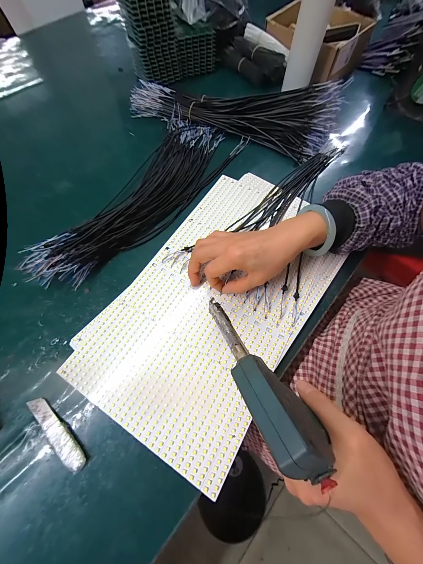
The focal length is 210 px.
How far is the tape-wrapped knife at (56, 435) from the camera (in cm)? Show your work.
Edge pixels: (34, 399), (80, 470)
Actual span parallel to the image plane: about 10.2 cm
Span in the image = sqrt((80 - 34)^2 + (470 - 399)^2) = 85 px
Depth = focal length * actual span / span in the image = 210 * 10.2 / 85 = 25.2 cm
